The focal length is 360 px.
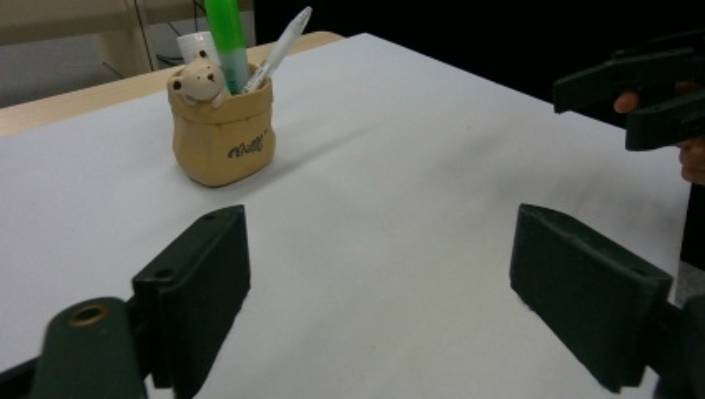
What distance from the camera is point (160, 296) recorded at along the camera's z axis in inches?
2.48

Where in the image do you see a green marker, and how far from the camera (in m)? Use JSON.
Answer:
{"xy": [225, 37], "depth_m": 0.280}

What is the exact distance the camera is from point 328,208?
29.7 cm

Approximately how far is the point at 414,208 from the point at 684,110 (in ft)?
0.59

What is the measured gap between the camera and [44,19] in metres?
1.27

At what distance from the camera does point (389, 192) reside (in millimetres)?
322

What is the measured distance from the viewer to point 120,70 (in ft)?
5.84

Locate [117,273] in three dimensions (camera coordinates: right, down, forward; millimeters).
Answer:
(-150, 47, 229)

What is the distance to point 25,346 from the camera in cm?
19.1

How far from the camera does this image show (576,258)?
77 millimetres

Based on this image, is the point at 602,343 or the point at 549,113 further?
the point at 549,113

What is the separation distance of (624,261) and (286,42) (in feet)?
0.89

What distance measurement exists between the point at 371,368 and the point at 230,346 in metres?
0.08

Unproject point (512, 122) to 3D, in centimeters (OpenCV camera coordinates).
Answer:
(20.1, -9.7, 44.9)

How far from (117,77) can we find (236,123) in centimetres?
197.7

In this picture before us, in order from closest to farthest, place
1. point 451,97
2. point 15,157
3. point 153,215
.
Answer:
point 153,215 < point 15,157 < point 451,97

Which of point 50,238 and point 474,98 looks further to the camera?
point 474,98

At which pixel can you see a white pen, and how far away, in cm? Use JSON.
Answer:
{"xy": [280, 44], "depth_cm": 28.1}

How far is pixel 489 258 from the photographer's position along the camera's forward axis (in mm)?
277
